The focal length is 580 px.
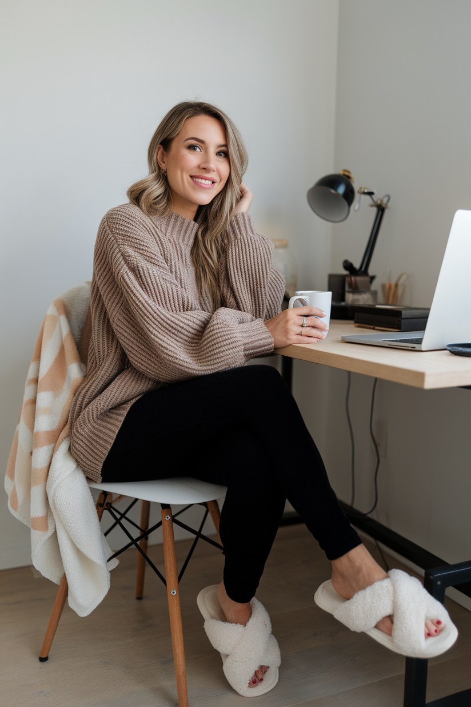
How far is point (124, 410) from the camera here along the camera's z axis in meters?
1.17

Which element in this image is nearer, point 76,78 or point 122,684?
point 122,684

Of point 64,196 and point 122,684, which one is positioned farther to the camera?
point 64,196

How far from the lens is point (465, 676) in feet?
4.05

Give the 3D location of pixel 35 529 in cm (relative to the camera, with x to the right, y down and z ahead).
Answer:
(-41, 36, 117)

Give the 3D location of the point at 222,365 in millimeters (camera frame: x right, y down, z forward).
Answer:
(-25, 23, 1125)

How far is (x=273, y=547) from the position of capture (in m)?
1.86

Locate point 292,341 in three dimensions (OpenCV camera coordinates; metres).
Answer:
(0.11, -0.02, 1.14)

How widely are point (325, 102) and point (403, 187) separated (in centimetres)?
50

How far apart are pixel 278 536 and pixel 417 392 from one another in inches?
27.3

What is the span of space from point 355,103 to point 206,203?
815mm

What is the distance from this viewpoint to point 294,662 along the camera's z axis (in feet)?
4.23

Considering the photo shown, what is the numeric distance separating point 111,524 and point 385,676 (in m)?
0.92

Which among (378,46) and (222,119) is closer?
(222,119)

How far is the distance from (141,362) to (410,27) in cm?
126

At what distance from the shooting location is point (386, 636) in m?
0.93

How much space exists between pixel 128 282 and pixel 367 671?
982mm

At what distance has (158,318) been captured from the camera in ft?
3.76

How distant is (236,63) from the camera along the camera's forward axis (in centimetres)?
183

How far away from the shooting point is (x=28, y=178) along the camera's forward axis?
1623mm

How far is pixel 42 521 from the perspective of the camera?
117cm
